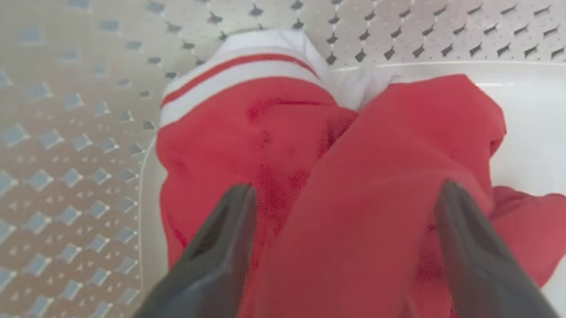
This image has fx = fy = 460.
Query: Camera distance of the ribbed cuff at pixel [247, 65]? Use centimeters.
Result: approx. 16.5 cm
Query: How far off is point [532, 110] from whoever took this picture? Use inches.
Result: approx. 8.2 in
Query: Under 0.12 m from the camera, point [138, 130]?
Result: no
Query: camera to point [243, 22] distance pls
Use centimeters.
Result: approx. 15.6 cm
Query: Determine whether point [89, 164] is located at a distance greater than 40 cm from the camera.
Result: no
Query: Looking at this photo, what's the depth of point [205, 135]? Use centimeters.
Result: approx. 16.0 cm
